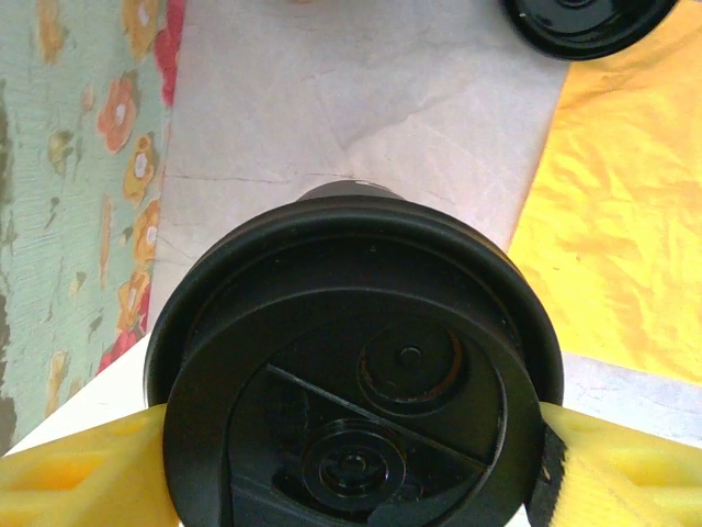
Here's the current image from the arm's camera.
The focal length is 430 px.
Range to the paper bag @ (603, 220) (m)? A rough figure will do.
roughly 0.24 m

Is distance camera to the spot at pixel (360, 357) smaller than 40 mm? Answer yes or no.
no

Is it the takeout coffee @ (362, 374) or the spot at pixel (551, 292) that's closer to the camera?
the takeout coffee @ (362, 374)

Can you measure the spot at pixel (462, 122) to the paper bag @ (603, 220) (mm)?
roughly 99 mm

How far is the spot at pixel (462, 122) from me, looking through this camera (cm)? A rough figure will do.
roughly 24 cm

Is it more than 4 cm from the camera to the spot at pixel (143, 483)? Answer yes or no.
yes

